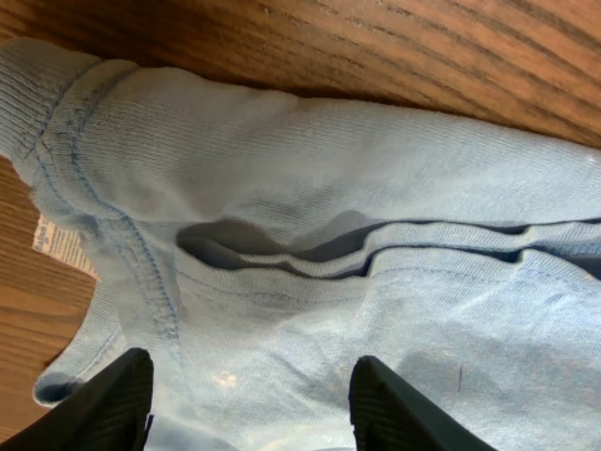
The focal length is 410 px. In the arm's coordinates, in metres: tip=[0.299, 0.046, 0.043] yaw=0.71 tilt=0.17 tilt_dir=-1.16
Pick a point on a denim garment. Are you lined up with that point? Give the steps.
Denim garment: at (318, 232)
Going straight down, the gripper lands at: (259, 249)
Offset right in the image ≈ 0.019 m
Offset up in the image ≈ 0.008 m
Image right, in the arm's axes = (cos(yaw), sin(yaw)) = (cos(0.71), sin(0.71)) = (0.758, 0.652)
Image up, in the arm's axes = (-sin(yaw), cos(yaw)) = (-0.652, 0.758)
Move = offset right · image right + offset up · image up = 0.019 · (0.758, 0.652) + 0.008 · (-0.652, 0.758) = (0.009, 0.018) m
New position = tip + move = (0.299, 0.046) + (0.009, 0.018) = (0.308, 0.064) m
Distance to move = √(0.009² + 0.018²) = 0.02012 m
Lined up (within 0.02 m)? 0.02012 ≥ 0.02, so no
